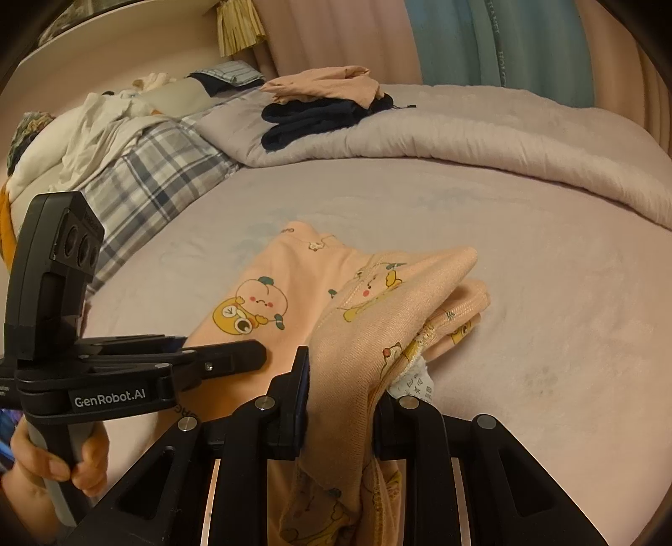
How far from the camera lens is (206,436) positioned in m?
0.063

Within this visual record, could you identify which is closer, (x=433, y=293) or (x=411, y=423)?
(x=411, y=423)

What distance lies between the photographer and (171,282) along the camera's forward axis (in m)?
0.348

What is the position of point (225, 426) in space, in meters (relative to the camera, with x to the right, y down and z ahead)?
(-0.035, 0.044, 0.068)

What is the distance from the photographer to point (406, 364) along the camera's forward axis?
0.096 m

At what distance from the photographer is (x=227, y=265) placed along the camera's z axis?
33.3 centimetres

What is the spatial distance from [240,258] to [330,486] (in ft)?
1.037

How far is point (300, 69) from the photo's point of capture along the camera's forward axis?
0.962m

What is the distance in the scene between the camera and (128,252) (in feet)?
1.534

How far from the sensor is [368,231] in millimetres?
306

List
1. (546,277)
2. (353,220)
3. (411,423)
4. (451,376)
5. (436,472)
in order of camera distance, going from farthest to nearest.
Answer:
(353,220)
(546,277)
(451,376)
(411,423)
(436,472)

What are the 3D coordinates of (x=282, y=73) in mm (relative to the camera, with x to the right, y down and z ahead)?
(-283, -1144, 1004)

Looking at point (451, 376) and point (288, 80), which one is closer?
point (451, 376)

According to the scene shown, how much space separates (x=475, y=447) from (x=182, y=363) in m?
0.122

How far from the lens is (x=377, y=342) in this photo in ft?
0.292

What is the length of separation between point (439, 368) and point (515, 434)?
0.077m

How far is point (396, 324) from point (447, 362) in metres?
0.105
